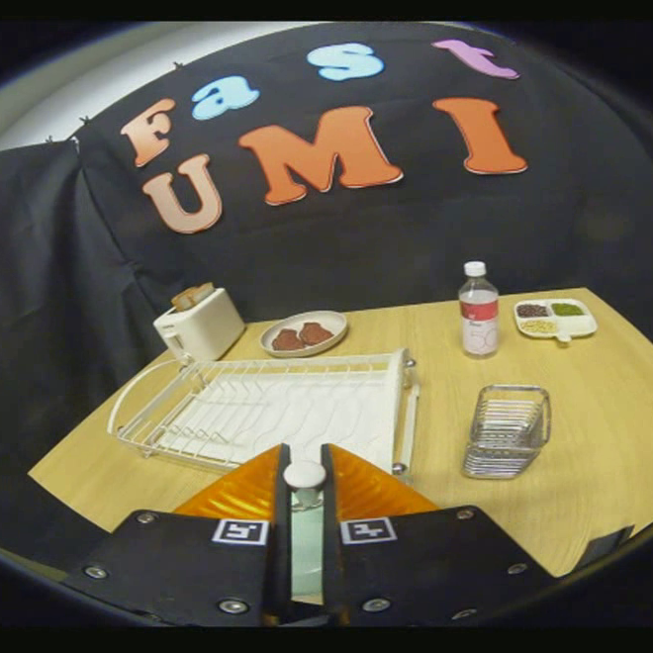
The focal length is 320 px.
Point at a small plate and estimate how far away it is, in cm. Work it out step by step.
Location: (337, 321)
Edges: (261, 345), (348, 325)
Apparent span = √((348 - 261)² + (345 - 325)²) = 89 px
Real span ≈ 20.0 cm
Depth = focal length · real span / apparent span = 320 · 20.0 / 89 = 71.9 cm
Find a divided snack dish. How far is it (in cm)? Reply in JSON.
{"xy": [555, 317], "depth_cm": 47.3}
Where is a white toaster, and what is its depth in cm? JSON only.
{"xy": [198, 326], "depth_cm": 67.0}
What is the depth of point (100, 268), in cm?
96.3
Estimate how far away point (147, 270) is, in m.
1.058
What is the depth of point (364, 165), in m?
0.649
